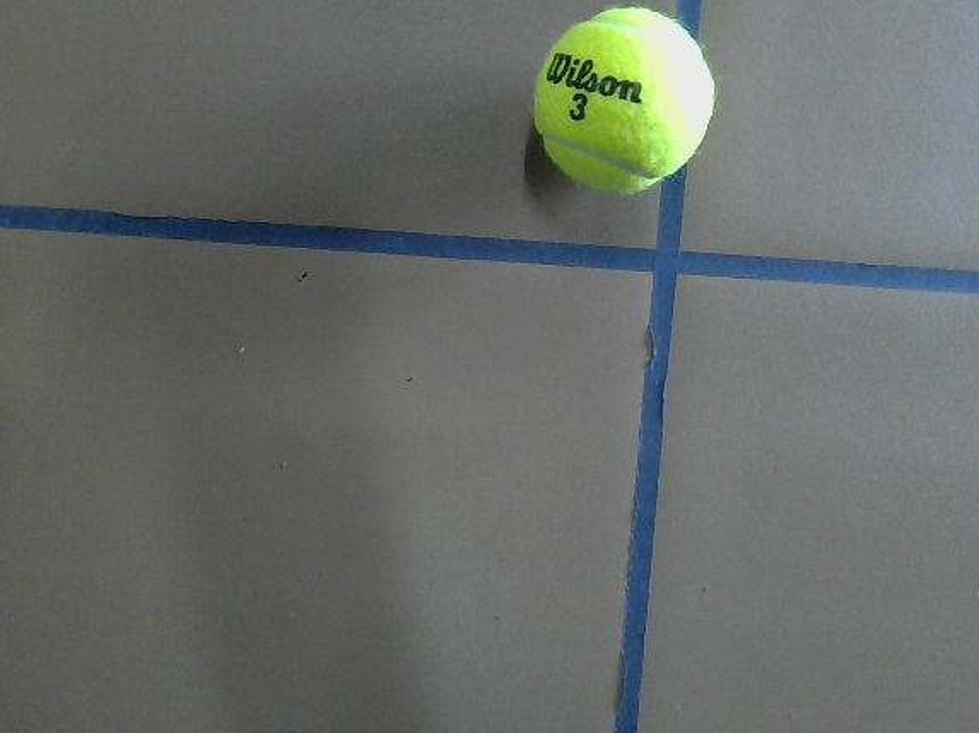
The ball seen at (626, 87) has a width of 0.06 m.
